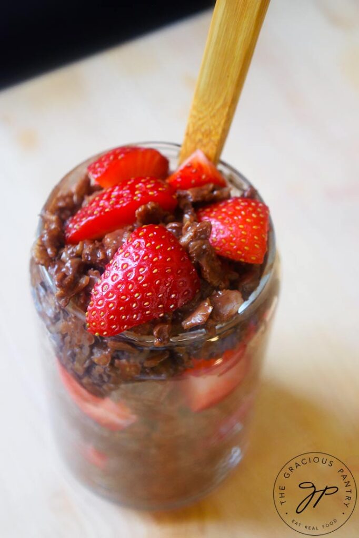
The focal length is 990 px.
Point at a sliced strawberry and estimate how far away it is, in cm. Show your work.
Pixel: (142, 282)
Endpoints: (89, 331), (180, 246)
Size in the image = √((180 − 89)² + (331 − 246)²) = 125 px
Actual size ≈ 3.7 cm
Distance from the camera = focal length × actual size / size in the image = 990 × 3.7 / 125 = 29.3 cm
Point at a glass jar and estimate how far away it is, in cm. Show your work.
Pixel: (157, 398)
Endpoints: (127, 503), (219, 164)
Size in the image = √((219 − 127)² + (503 − 164)²) = 351 px
Actual size ≈ 11.7 cm
Distance from the camera = focal length × actual size / size in the image = 990 × 11.7 / 351 = 33.0 cm
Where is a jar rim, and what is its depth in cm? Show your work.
Pixel: (197, 332)
Endpoints: (57, 183), (253, 306)
Size in the image = √((253 − 57)² + (306 − 183)²) = 231 px
Actual size ≈ 7.3 cm
Distance from the camera = focal length × actual size / size in the image = 990 × 7.3 / 231 = 31.3 cm
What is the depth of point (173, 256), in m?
0.297
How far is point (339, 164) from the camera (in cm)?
46.9
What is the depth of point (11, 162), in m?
0.467
